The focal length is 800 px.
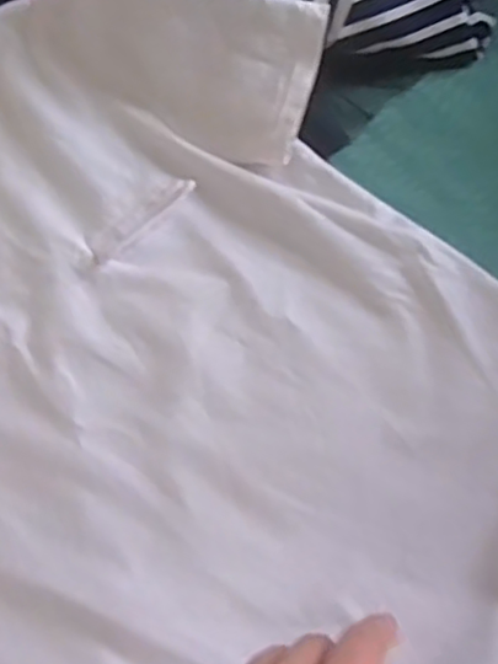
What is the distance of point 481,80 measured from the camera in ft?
1.830

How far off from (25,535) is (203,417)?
126 mm

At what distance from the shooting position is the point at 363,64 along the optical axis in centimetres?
54.6

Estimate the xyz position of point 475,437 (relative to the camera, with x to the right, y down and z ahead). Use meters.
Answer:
(0.133, 0.060, 0.478)

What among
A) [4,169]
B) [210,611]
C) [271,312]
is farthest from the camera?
[4,169]

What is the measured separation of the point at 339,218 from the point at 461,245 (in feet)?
0.273

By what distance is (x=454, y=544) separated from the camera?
0.465 metres

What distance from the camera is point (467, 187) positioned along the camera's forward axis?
1.767 ft

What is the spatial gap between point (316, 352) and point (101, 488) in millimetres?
154

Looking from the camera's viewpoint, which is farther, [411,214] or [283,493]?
[411,214]

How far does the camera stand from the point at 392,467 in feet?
1.580

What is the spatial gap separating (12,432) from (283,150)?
0.251m

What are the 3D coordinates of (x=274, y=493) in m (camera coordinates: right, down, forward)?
(0.015, 0.093, 0.482)

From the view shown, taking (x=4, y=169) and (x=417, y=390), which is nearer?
(x=417, y=390)

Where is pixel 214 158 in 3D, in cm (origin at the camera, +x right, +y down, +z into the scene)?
(-2.3, -11.9, 53.3)

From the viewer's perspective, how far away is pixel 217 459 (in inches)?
19.18

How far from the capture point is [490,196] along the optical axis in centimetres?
53.4

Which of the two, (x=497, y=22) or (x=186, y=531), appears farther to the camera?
(x=497, y=22)

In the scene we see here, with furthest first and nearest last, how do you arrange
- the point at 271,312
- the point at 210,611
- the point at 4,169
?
the point at 4,169 → the point at 271,312 → the point at 210,611

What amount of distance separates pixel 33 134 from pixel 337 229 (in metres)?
0.233

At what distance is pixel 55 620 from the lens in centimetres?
47.0

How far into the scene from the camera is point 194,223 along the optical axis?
531mm

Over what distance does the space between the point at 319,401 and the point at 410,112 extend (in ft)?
0.711
